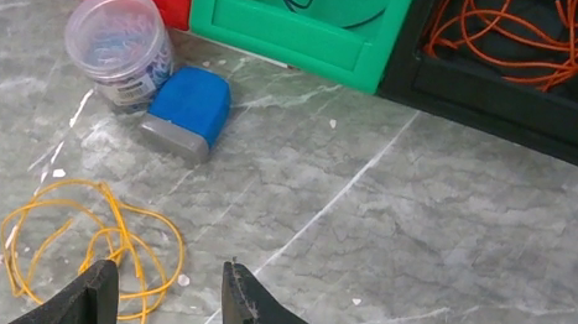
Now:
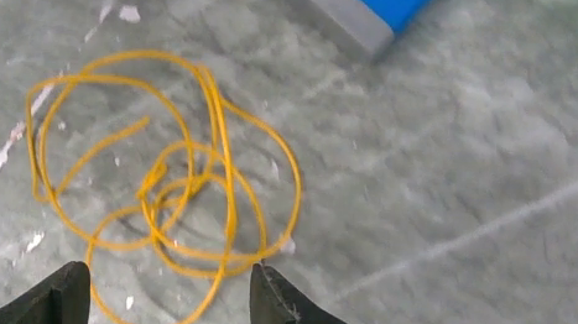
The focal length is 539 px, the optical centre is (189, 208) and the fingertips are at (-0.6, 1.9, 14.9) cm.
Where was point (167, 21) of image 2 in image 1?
[82, 171]
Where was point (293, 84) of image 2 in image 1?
[164, 185]
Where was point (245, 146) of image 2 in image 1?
[144, 228]
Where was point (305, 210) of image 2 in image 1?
[188, 256]
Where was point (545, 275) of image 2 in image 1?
[341, 250]
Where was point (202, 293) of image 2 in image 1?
out of view
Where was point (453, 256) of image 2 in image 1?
[285, 256]
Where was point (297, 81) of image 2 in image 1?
[165, 183]
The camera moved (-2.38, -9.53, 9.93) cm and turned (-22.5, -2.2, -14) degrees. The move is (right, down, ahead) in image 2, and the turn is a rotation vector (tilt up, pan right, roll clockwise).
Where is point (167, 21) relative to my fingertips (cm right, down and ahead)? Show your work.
Same point in image 1: (82, 171)
Lens distortion: small
Without the rotation = (82, 171) rotated by (22.5, 2.2, 14) degrees = (133, -83)
Disparity in y = -83 − 21 = -104 px
Pixels from centre = -83 − 208 = -291 px
Depth = (focal length × move down − pixels from centre × move ahead) ÷ disparity = (539 × (-9.53) − (-291) × 9.93) ÷ (-104) = (-5136.67 − (-2889.63)) ÷ (-104) = -2247.04 ÷ (-104) = 21.6 cm
Right of the camera = (x − centre x) × depth ÷ focal length = (167 − 189) × 21.6 ÷ 539 = -0.9 cm
Down from the camera = (y − centre y) × depth ÷ focal length = (21 − 208) × 21.6 ÷ 539 = -7.5 cm
Offset = (right, down, depth) − fingertips = (-0.9, -7.5, 21.6) − (-0.6, 1.9, 14.9) = (-0.3, -9.4, 6.7) cm
If I closed now, would that point be between the fingertips? no
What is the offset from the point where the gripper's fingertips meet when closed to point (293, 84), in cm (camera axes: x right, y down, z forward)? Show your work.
Same point in image 1: (164, 185)
Lens distortion: small
Without the rotation = (164, 185) rotated by (22.5, 2.2, 14) degrees = (218, -44)
Disparity in y = -44 − 84 = -128 px
Pixels from centre = -44 − 208 = -252 px
Depth = (focal length × move down − pixels from centre × move ahead) ÷ disparity = (539 × (-9.53) − (-252) × 9.93) ÷ (-128) = (-5136.67 − (-2502.36)) ÷ (-128) = -2634.31 ÷ (-128) = 20.6 cm
Right of the camera = (x − centre x) × depth ÷ focal length = (293 − 189) × 20.6 ÷ 539 = 4.0 cm
Down from the camera = (y − centre y) × depth ÷ focal length = (84 − 208) × 20.6 ÷ 539 = -4.7 cm
Offset = (right, down, depth) − fingertips = (4.0, -4.7, 20.6) − (-0.6, 1.9, 14.9) = (4.6, -6.6, 5.7) cm
If I closed now, would that point be between the fingertips? no
